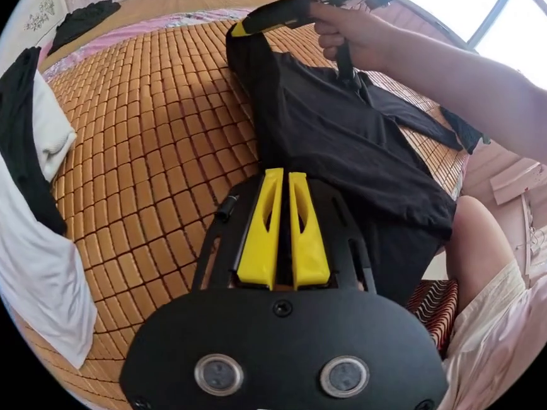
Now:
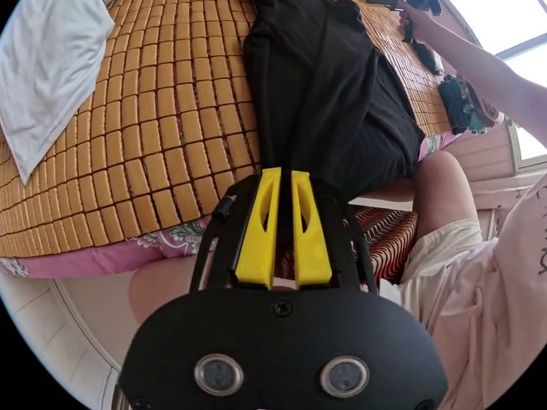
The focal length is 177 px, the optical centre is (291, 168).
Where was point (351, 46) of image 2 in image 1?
[353, 135]
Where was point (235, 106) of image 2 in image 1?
hidden
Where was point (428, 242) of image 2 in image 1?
[468, 314]
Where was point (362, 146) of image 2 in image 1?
[393, 274]
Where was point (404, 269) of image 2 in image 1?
[449, 339]
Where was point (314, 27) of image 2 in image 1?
[304, 132]
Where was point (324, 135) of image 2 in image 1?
hidden
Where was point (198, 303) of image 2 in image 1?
on the gripper
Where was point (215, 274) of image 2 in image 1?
on the gripper
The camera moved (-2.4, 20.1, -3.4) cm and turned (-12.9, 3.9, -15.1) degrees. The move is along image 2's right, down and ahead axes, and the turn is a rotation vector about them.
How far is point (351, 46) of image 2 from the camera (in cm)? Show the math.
Same point in image 1: (353, 135)
Lens distortion: too large to triangulate
Depth by eye ≈ 38.5 cm
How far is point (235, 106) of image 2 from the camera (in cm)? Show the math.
Same point in image 1: hidden, so can't triangulate
Depth by eye ≈ 23.2 cm
